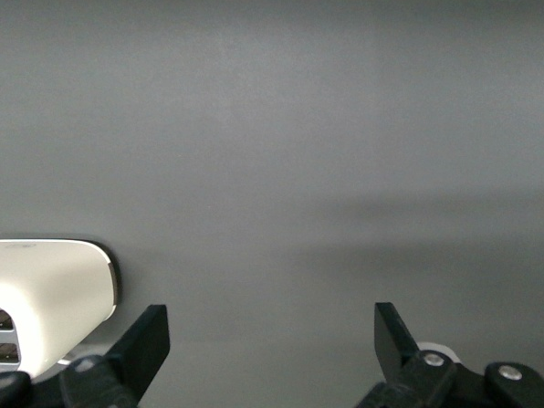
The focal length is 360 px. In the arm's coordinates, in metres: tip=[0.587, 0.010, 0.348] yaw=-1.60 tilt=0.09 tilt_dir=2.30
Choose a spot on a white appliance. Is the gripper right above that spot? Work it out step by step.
White appliance: at (46, 308)
Where the gripper would land: (304, 200)
Offset right in the picture ~ -0.288 m
Offset up in the picture ~ -0.100 m
Picture right, in the arm's axes = (cos(yaw), sin(yaw)) = (cos(-1.60), sin(-1.60)) = (-0.029, -1.000)
Picture up, in the arm's axes = (-sin(yaw), cos(yaw)) = (1.000, -0.029)
Move = offset right * picture right + offset up * picture up = -0.288 * (-0.029, -1.000) + (-0.100) * (1.000, -0.029) = (-0.092, 0.291) m
Target = tip + move = (0.587, 0.010) + (-0.092, 0.291) = (0.495, 0.301) m
Length of the move = sqrt((-0.092)**2 + 0.291**2) = 0.305 m
Lined up (within 0.02 m)? 0.305 >= 0.02, so no
